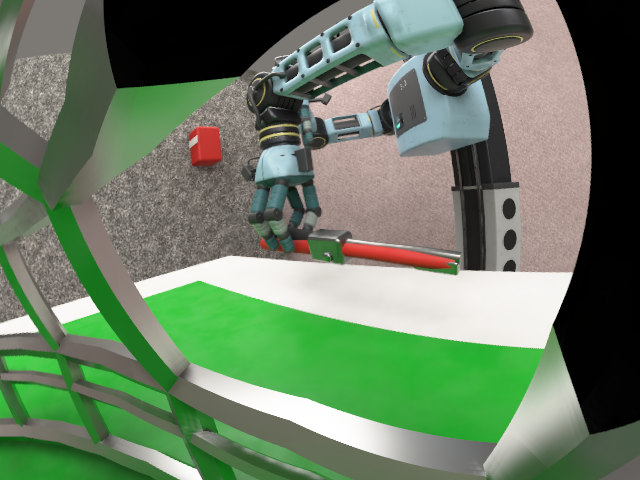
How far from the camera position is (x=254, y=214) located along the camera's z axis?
336 mm

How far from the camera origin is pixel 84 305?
1.416 feet

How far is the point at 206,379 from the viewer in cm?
6.4

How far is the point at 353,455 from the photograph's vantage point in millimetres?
38

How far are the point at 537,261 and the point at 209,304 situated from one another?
5.186 feet

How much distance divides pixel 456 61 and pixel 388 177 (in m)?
1.331

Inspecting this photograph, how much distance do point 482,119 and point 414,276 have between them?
403mm

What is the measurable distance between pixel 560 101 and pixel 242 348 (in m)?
1.712

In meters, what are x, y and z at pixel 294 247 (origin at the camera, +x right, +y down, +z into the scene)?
(-0.034, 0.010, 0.341)

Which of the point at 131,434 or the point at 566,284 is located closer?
the point at 131,434

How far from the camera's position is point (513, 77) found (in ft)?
3.109

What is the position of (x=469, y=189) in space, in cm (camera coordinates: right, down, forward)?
(43.2, -14.6, 65.1)

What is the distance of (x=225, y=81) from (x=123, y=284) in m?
0.064

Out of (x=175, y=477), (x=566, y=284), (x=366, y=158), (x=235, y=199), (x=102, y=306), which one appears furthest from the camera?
(x=235, y=199)

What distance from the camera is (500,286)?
0.296 metres

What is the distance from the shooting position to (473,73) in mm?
325

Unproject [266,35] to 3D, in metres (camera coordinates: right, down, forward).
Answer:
(-0.005, -0.017, 0.017)

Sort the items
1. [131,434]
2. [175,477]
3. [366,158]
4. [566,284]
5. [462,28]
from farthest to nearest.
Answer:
1. [366,158]
2. [566,284]
3. [462,28]
4. [131,434]
5. [175,477]

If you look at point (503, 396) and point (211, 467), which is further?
point (503, 396)

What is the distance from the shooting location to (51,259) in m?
0.867

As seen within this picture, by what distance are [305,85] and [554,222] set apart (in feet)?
4.854

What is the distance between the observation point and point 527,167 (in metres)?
1.046

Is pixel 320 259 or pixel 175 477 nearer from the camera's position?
pixel 175 477
